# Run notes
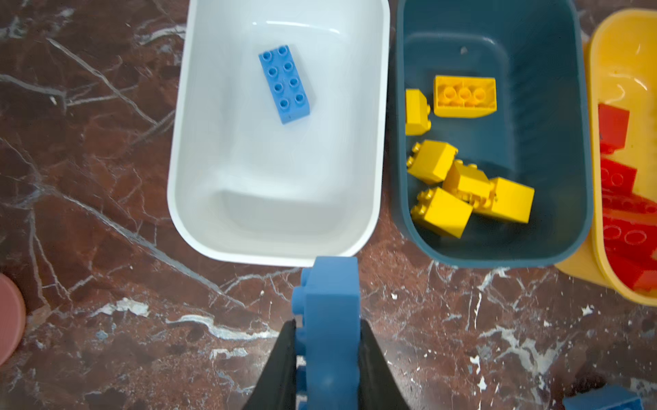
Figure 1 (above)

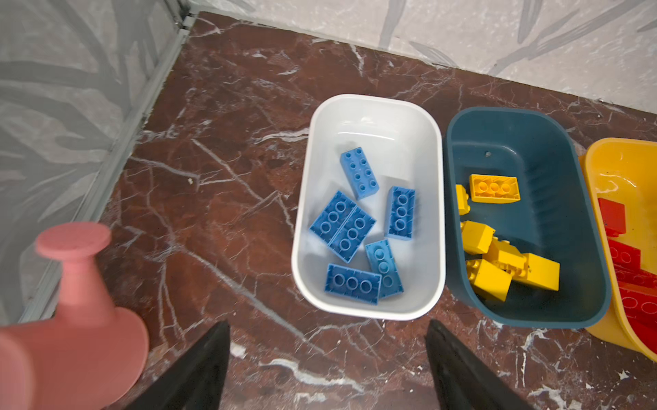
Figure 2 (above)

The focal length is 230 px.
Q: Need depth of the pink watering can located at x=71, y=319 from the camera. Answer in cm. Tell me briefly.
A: Estimated at 20.4 centimetres.
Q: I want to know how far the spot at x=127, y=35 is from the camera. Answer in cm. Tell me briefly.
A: 37.2 centimetres or so.
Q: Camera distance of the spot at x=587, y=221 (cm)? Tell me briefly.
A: Approximately 26.8 centimetres.
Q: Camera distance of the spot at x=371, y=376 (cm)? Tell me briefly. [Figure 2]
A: Roughly 27.4 centimetres from the viewpoint.
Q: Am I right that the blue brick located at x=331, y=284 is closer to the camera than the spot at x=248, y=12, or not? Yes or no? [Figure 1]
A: Yes.
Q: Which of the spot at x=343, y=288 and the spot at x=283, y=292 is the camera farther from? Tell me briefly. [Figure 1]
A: My answer is the spot at x=283, y=292.
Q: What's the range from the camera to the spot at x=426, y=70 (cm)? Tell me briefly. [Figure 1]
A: It's about 25.8 centimetres away.
